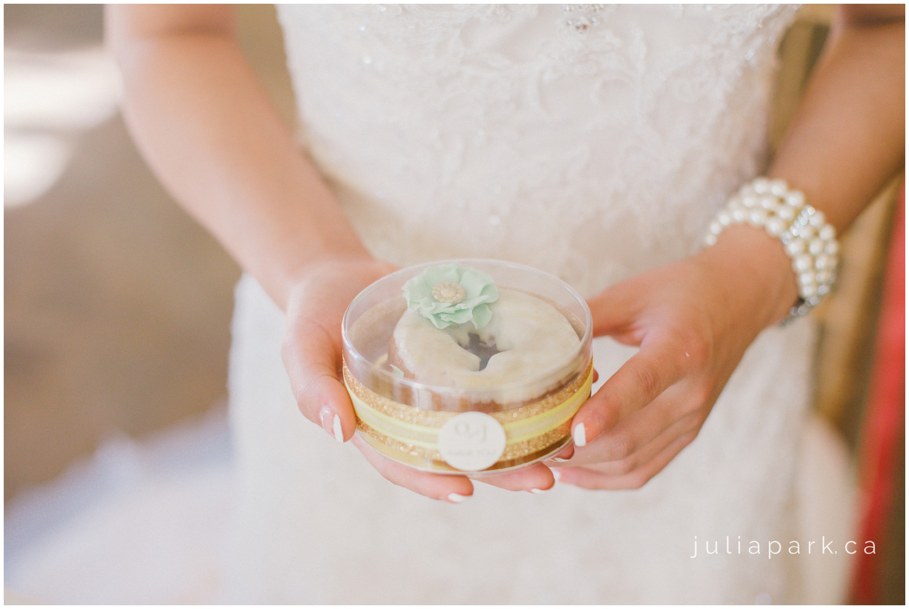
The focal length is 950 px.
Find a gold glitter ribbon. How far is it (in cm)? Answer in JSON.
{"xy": [425, 424], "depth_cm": 36.4}
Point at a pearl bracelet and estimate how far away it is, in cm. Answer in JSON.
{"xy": [789, 230], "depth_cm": 49.8}
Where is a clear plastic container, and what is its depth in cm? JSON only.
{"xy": [456, 387], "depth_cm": 35.3}
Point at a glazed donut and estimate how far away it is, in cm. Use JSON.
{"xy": [502, 337], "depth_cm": 37.8}
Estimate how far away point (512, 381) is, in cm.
35.5
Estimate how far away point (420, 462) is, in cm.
37.5
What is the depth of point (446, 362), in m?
0.361
